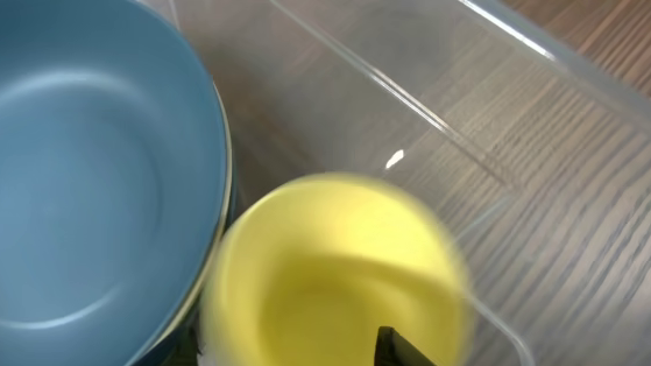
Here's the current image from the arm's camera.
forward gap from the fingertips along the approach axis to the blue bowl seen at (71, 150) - 5.2in
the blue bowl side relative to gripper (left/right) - left
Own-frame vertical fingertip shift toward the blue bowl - up
